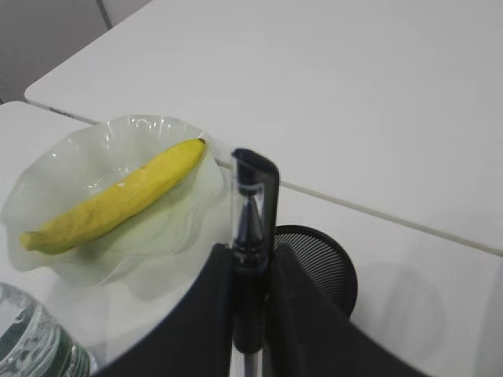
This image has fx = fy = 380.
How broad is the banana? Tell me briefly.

The real-world width of the banana is close to 3.9 centimetres.

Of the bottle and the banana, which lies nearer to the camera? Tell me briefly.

Comparing the bottle with the banana, the nearer to the camera is the bottle.

